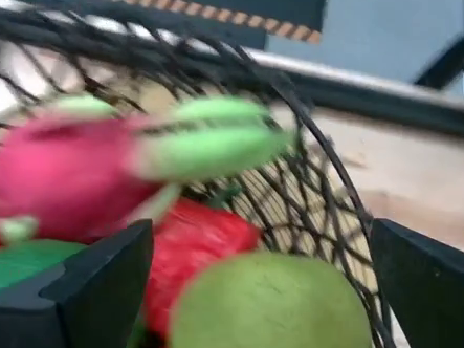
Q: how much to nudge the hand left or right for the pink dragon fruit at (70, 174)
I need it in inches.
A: About 3.2 inches to the left.
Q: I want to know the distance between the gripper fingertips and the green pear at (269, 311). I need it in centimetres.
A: Around 3.6 centimetres, I'd say.
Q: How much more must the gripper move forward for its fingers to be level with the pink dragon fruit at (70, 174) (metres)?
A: The pink dragon fruit at (70, 174): 0.048 metres.
